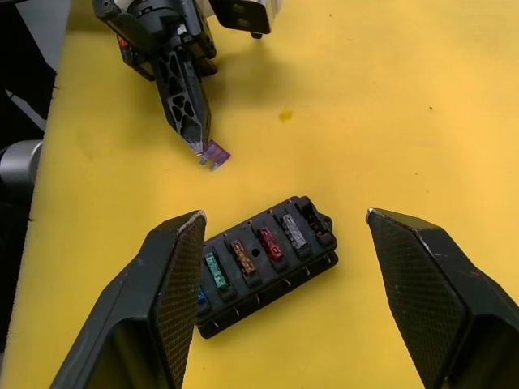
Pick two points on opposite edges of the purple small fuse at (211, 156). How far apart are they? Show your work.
True size ≈ 1.6 cm
Opposite edges: (204, 150), (222, 164)
Size in pixels = sqrt((222 - 204)^2 + (164 - 150)^2) = 23 px
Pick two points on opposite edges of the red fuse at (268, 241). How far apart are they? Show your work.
True size ≈ 2.1 cm
Opposite edges: (262, 228), (279, 261)
Size in pixels = sqrt((279 - 262)^2 + (261 - 228)^2) = 37 px
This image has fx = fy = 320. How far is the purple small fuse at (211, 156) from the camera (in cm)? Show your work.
Depth = focal length * true size / size in pixels = 320 * 1.6 / 23 = 22.3 cm
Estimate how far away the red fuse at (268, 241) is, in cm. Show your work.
Depth = focal length * true size / size in pixels = 320 * 2.1 / 37 = 18.2 cm
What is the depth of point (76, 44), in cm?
26.9
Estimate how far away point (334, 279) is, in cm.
19.4
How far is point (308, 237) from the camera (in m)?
0.184
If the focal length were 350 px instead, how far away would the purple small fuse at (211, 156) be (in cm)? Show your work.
Depth = focal length * true size / size in pixels = 350 * 1.6 / 23 = 24.3 cm
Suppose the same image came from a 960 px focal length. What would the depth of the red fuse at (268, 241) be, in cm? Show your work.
Depth = focal length * true size / size in pixels = 960 * 2.1 / 37 = 54.5 cm
